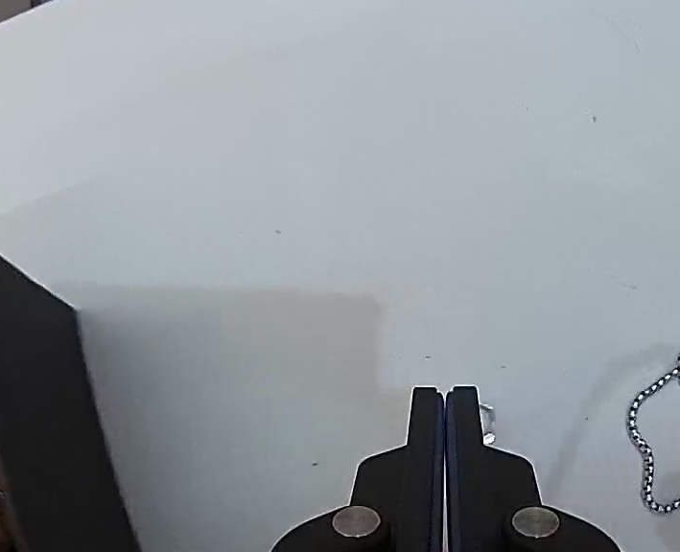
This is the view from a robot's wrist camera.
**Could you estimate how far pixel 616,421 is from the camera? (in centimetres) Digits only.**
14.8

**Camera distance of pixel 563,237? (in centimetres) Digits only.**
16.5

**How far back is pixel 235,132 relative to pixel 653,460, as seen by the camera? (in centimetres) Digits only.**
3.8

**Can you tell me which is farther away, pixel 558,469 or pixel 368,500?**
pixel 558,469

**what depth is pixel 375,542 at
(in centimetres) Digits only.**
7.7

